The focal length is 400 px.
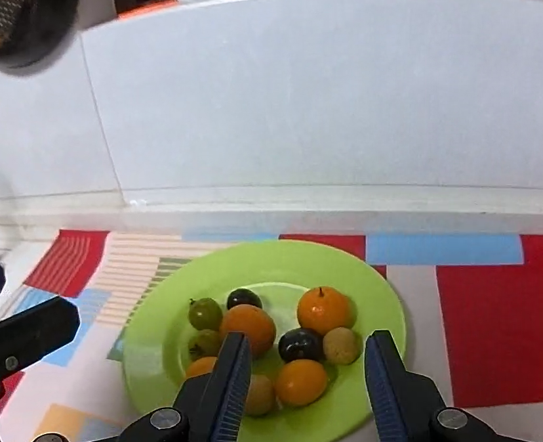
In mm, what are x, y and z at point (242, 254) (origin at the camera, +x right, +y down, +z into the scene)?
(-27, 32, 384)

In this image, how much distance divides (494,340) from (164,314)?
0.898 feet

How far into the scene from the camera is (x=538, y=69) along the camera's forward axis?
278 millimetres

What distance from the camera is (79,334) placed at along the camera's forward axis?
0.343 m

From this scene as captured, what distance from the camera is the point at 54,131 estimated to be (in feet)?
1.384

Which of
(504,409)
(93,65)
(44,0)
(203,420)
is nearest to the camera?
(203,420)

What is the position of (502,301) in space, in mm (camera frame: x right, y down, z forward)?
(197, 68, 301)

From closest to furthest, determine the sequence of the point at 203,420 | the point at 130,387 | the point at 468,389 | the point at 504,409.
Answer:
the point at 203,420 < the point at 504,409 < the point at 468,389 < the point at 130,387

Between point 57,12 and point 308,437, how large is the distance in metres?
0.420

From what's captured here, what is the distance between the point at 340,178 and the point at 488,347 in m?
0.207

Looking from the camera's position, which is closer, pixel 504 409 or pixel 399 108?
pixel 504 409

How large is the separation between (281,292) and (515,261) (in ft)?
0.738

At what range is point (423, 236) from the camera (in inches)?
14.68

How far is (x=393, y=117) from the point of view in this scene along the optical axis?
13.35 inches

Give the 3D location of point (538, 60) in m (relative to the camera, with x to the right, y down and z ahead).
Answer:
(0.228, -0.143, 0.274)

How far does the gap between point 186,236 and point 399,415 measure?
37.0 cm

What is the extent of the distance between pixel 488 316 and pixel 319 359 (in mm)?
149

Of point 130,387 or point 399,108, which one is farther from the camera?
point 399,108

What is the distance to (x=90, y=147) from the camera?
0.424 m

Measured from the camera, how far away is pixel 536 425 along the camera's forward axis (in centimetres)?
20.3

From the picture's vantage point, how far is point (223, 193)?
421 millimetres

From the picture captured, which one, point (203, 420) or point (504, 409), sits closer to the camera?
point (203, 420)

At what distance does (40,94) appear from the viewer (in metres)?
0.397
